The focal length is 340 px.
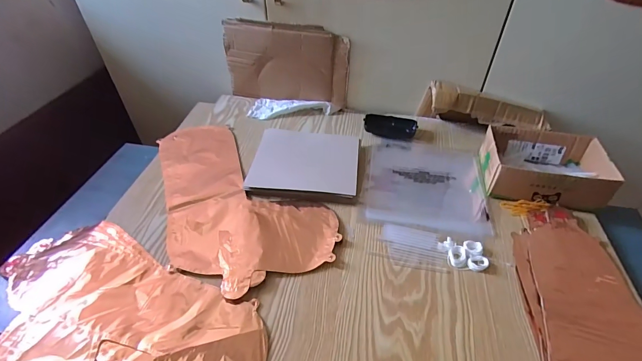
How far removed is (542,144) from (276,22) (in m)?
0.582

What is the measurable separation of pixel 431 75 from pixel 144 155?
660mm

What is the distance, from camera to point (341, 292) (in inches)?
18.46

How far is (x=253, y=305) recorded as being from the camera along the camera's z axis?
0.453 m

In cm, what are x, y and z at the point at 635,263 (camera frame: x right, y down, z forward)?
(49.5, 13.0, 53.7)

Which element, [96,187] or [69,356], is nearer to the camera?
[69,356]

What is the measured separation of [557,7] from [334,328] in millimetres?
676

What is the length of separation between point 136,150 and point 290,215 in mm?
415

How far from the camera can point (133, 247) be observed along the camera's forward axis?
1.714 ft

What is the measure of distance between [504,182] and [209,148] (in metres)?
0.561

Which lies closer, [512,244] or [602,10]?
[512,244]

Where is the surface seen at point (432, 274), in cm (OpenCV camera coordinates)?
(16.0, 13.4, 48.9)

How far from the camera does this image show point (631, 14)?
1.992ft

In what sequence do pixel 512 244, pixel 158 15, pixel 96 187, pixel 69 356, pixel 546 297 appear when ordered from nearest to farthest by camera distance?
pixel 69 356, pixel 546 297, pixel 512 244, pixel 96 187, pixel 158 15

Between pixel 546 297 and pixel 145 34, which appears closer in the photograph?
pixel 546 297

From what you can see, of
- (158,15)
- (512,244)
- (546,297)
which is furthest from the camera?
(158,15)

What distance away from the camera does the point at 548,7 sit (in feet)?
2.034

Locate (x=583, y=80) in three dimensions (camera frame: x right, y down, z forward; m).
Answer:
(0.542, -0.206, 0.704)

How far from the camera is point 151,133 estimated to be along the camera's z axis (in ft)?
3.499

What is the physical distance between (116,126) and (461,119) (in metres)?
1.096

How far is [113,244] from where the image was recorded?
20.71 inches

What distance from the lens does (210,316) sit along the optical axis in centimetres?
44.2

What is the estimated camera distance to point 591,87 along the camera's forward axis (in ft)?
2.324
